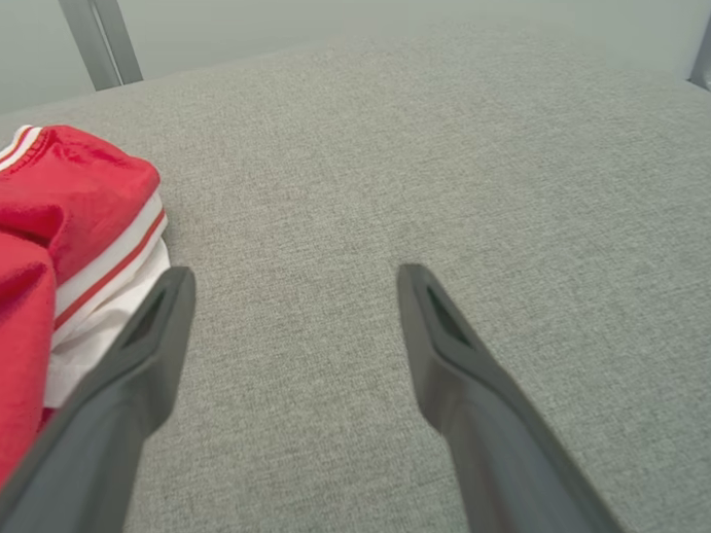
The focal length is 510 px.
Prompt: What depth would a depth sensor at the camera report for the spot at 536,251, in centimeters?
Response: 23.7 cm

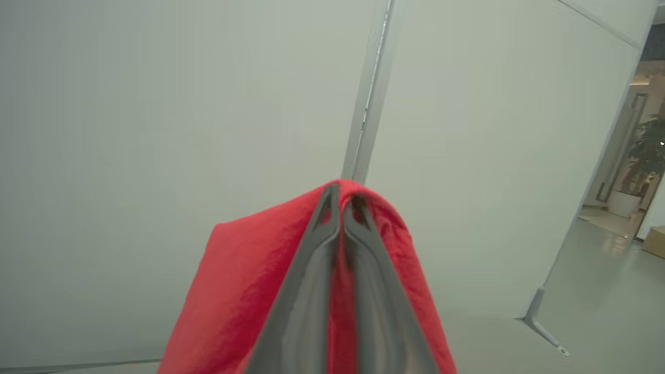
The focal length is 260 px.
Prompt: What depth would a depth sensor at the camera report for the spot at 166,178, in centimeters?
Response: 45.7 cm

